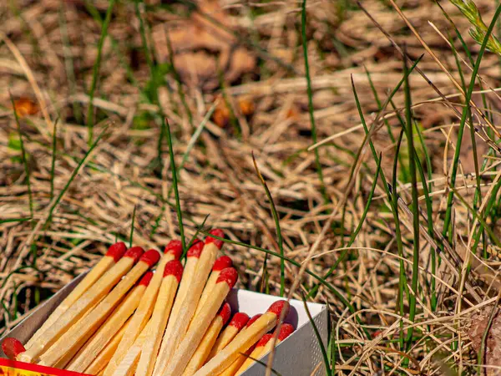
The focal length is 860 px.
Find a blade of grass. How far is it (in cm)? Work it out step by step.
Pixel: (415, 209)
Edges: (405, 58), (407, 362)
Size in the image = sqrt((407 - 405)**2 + (362 - 58)**2) = 304 px
Actual size ~ 4.6 cm
Depth = focal length * actual size / size in the image = 860 * 4.6 / 304 = 13.0 cm
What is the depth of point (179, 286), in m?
0.147
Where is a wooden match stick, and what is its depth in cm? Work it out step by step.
Pixel: (83, 305)
Edges: (21, 360), (141, 248)
Size in the image = sqrt((141 - 21)**2 + (360 - 248)**2) = 164 px
Actual size ~ 2.7 cm
Depth = focal length * actual size / size in the image = 860 * 2.7 / 164 = 14.2 cm
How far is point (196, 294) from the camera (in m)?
0.141
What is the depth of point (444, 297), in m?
0.152
